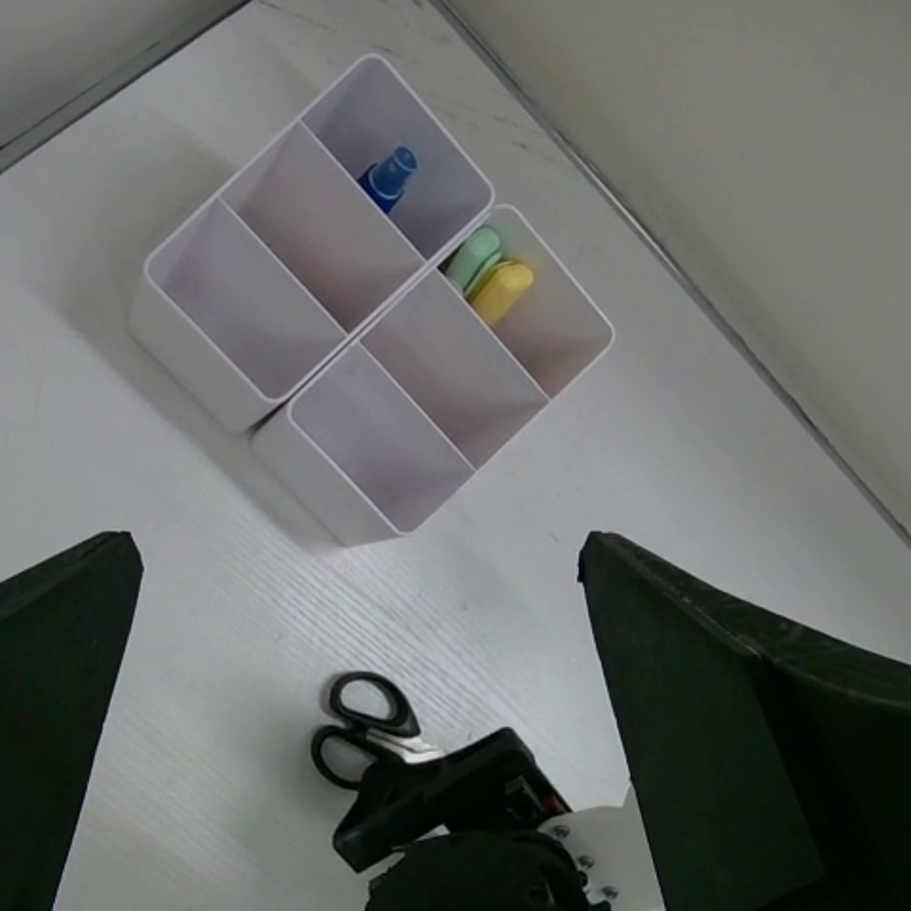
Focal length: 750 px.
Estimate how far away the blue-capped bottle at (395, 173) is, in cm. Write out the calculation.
Actual size ≈ 3.1 cm
Edge pixels: (371, 198), (415, 154)
Size in pixels = sqrt((415 - 371)^2 + (198 - 154)^2) = 62 px
Distance = focal length * actual size / size in pixels = 750 * 3.1 / 62 = 37.5 cm
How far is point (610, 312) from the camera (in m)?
0.591
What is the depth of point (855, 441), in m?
0.691
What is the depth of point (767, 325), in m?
0.656
